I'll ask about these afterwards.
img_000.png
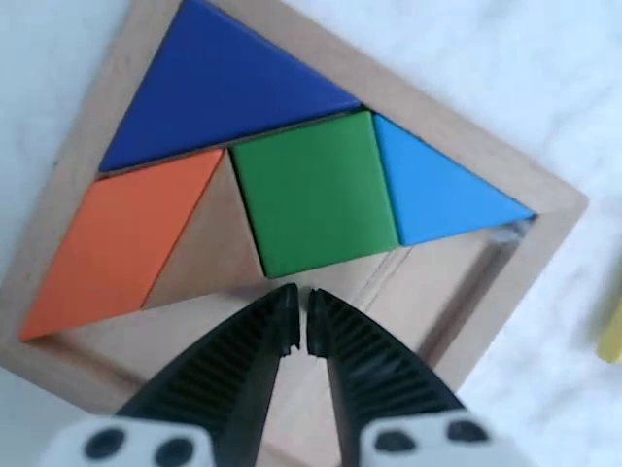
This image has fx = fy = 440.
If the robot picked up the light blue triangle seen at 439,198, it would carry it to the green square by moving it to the left in the frame.
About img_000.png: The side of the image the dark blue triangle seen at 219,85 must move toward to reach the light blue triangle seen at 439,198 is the right.
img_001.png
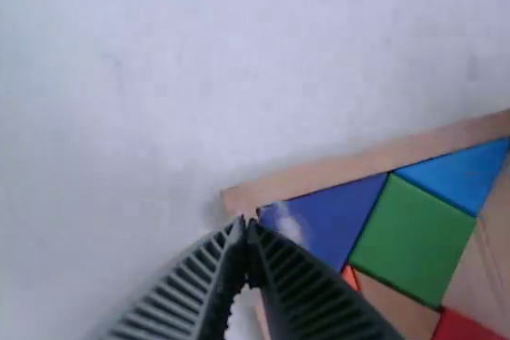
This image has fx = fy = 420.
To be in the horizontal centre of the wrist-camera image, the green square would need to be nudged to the left.
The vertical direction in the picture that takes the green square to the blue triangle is up.
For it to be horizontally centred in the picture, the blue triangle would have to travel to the left.
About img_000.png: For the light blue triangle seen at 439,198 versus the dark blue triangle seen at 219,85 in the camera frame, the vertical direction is down.
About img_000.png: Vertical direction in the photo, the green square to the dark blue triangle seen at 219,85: up.
